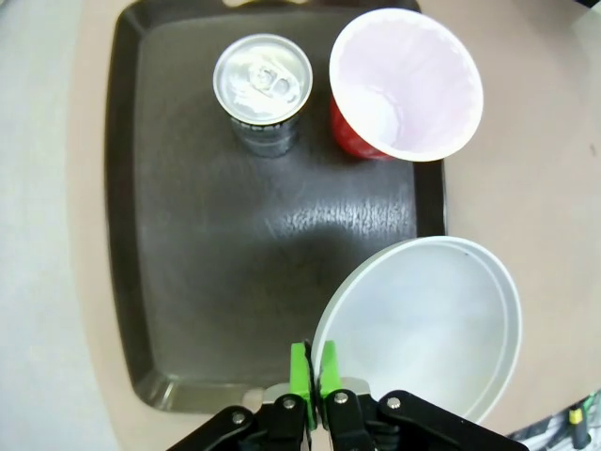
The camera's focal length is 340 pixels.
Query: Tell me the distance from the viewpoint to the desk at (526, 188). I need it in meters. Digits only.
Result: 0.32
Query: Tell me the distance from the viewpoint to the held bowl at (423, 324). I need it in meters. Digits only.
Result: 0.15
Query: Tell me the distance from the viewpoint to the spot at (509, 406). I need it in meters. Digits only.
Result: 0.33
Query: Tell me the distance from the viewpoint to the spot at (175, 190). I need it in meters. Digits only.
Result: 0.28
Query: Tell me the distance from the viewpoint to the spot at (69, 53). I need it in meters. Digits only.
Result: 0.26
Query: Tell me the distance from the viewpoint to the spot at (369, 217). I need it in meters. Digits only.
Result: 0.31
